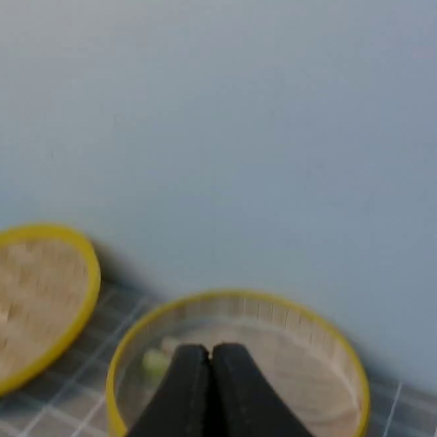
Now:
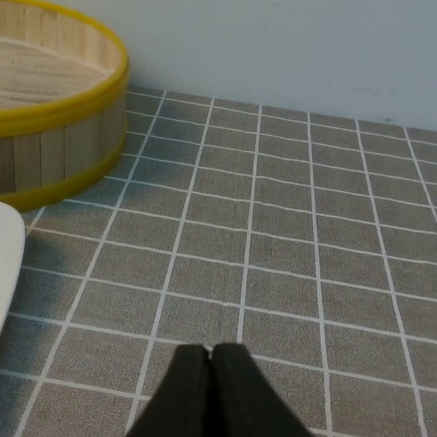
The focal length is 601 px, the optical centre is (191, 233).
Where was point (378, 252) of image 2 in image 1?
out of view
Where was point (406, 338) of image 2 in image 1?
out of view
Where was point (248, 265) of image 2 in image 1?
out of view
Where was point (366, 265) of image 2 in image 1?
out of view
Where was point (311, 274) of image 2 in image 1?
out of view
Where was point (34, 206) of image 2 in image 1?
out of view
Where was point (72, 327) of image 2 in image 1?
out of view
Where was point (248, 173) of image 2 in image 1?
out of view
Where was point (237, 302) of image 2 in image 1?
out of view
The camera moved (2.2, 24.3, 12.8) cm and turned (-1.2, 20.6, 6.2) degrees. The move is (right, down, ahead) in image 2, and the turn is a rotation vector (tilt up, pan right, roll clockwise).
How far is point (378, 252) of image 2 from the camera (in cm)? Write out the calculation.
Same point in image 1: out of view, so can't triangulate
Estimated depth ≈ 40.4 cm
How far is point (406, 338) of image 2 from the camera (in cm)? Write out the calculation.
Same point in image 1: out of view, so can't triangulate
Estimated depth ≈ 33.8 cm
